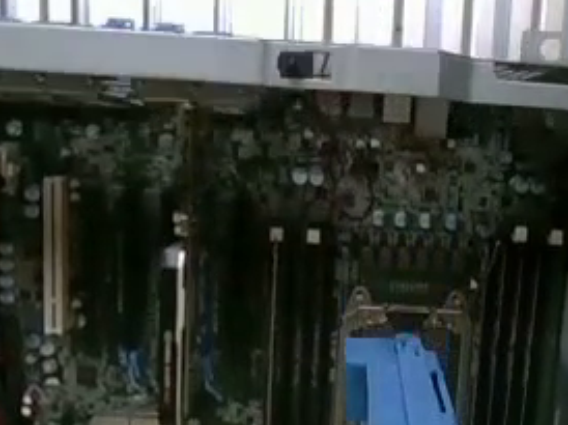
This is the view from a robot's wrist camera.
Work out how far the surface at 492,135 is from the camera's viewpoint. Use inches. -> Its depth is about 18.2 inches.
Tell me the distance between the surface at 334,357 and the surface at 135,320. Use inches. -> About 4.6 inches.
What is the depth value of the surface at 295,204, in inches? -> Somewhere near 18.4 inches.
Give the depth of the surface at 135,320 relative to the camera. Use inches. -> Roughly 18.7 inches from the viewpoint.
